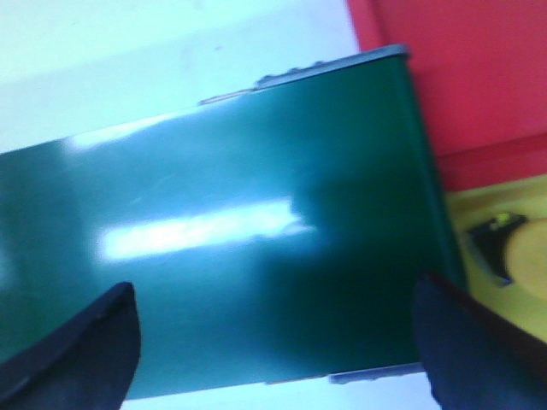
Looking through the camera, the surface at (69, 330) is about 8.8 cm away.
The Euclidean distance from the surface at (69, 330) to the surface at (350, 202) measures 13.7 cm.
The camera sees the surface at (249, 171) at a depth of 20.5 cm.
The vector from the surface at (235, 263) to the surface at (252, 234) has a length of 1.7 cm.
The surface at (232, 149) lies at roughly 20.6 cm from the camera.
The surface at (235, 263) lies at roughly 20.5 cm from the camera.
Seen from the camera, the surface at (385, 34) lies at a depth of 26.6 cm.
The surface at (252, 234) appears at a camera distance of 20.4 cm.
